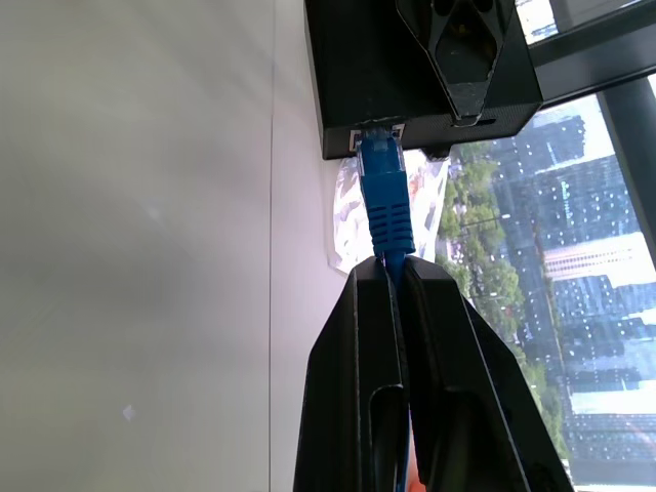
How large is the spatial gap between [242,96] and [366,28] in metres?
0.24

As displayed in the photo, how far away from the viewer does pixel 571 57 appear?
792 millimetres

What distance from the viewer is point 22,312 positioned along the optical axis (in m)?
0.14

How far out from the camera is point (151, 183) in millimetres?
211

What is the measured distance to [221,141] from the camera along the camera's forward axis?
0.28 m

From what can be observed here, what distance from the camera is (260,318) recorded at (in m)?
0.27

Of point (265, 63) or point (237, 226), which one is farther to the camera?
point (265, 63)

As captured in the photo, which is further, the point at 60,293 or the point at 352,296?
the point at 60,293

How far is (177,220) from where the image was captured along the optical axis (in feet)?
0.73

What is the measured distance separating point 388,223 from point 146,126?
178 mm

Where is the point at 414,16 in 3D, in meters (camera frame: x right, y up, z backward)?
(0.023, 0.056, -0.098)

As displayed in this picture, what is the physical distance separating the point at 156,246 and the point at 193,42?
159 millimetres

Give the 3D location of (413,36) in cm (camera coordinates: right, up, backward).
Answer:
(2.2, 5.1, -9.8)

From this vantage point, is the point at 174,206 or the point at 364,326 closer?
the point at 364,326

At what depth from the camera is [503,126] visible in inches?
4.51

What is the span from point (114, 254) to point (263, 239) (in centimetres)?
13.3

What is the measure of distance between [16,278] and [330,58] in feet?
0.42

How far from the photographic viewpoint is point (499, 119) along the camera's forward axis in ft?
0.36

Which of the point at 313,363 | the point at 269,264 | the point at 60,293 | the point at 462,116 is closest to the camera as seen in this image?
the point at 313,363

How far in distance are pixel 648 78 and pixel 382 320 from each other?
3.502ft

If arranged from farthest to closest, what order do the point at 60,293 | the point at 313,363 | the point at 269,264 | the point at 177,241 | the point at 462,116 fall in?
the point at 269,264 > the point at 177,241 > the point at 60,293 > the point at 462,116 > the point at 313,363

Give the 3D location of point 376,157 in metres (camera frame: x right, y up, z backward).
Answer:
(0.013, 0.021, -0.098)

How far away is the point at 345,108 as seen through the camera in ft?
0.33
